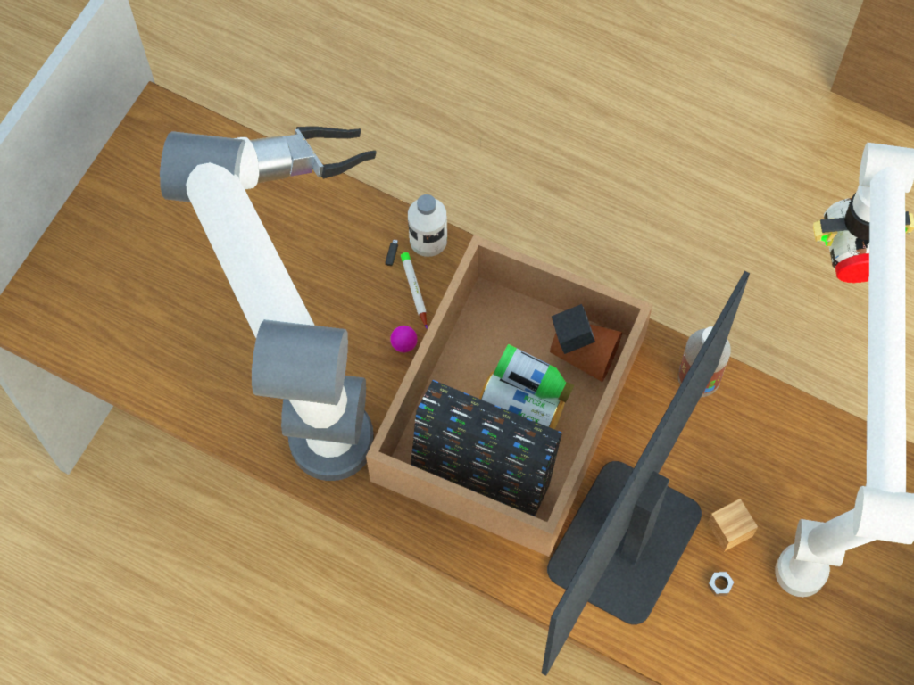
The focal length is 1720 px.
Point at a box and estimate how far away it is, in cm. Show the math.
Location: (484, 448)
Endpoints: (415, 420), (550, 475)
Size in the image = sqrt((550 - 415)^2 + (475 - 420)^2) = 146 px
Real size ≈ 21.6 cm
Depth = focal length * real size / size in the image = 1720 * 21.6 / 146 = 254.5 cm
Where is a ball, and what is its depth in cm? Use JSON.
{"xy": [403, 339], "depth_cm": 271.8}
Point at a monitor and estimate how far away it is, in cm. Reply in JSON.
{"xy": [635, 512], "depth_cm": 239.0}
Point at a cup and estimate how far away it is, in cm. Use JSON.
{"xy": [592, 353], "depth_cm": 266.6}
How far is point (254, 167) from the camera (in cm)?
255.6
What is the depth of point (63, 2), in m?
3.861
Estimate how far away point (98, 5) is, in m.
2.671
